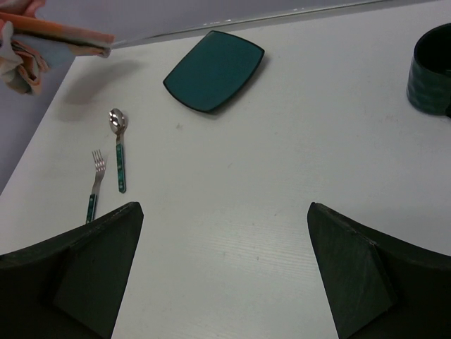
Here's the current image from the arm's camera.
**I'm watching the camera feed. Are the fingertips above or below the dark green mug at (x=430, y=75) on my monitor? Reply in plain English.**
The fingertips appear below the dark green mug at (x=430, y=75) in the photo.

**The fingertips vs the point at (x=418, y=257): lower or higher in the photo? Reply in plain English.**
In the photo, the fingertips appear higher than the point at (x=418, y=257).

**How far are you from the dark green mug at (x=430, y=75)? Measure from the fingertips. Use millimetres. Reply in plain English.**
approx 341 mm

